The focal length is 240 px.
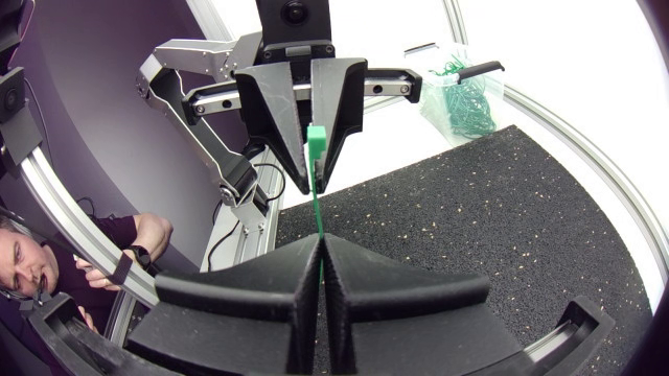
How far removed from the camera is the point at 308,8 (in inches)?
4.90

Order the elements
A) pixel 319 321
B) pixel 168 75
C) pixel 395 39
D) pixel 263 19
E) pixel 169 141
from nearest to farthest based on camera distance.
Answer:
1. pixel 263 19
2. pixel 319 321
3. pixel 168 75
4. pixel 395 39
5. pixel 169 141

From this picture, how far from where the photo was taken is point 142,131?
122.8 centimetres

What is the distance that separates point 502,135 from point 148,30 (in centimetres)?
239.7

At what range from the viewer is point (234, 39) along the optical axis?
0.606m

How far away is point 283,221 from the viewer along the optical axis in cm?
49.4

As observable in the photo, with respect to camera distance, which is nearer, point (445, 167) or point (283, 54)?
point (283, 54)

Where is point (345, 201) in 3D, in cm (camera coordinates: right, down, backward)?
(4.1, 4.9, -47.0)

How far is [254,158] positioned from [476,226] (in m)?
0.735

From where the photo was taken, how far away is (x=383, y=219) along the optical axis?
1.295 feet

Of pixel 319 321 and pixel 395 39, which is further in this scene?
pixel 395 39

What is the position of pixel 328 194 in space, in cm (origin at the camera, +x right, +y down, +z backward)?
(0.8, 4.0, -50.6)

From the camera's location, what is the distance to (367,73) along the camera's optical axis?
0.152 metres

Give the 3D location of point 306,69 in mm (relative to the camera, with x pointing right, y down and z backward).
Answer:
(-11, -67, -139)

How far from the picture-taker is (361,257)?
0.068 meters

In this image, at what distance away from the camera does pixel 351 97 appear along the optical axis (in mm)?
139

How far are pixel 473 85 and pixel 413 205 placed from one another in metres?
0.264

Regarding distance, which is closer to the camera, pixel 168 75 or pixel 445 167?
pixel 168 75

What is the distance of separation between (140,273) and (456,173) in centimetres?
50.4

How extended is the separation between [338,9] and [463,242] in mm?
698

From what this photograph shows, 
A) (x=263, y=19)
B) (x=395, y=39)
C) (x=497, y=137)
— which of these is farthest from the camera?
(x=395, y=39)

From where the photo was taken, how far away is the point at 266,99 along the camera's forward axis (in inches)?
4.03

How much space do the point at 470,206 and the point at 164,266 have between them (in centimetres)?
167.0
